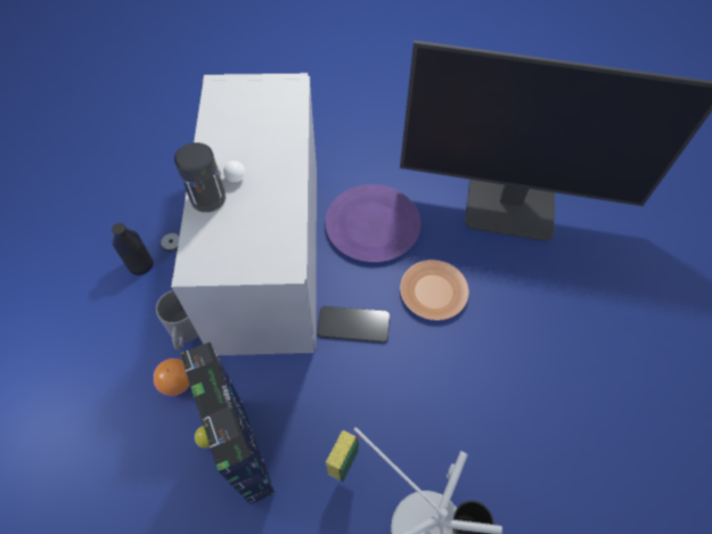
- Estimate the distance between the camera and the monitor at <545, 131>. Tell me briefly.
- The camera is 119.8 centimeters from the monitor at <545, 131>.
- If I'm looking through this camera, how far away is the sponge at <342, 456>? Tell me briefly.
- Its depth is about 96.0 centimeters.
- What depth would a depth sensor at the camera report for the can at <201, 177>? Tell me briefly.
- Its depth is about 96.0 centimeters.
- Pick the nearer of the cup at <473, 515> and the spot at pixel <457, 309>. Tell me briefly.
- It's the cup at <473, 515>.
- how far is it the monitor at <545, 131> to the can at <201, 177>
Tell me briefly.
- Roughly 71.8 centimeters in a straight line.
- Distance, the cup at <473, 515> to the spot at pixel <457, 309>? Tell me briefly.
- Best guess: 43.4 centimeters.
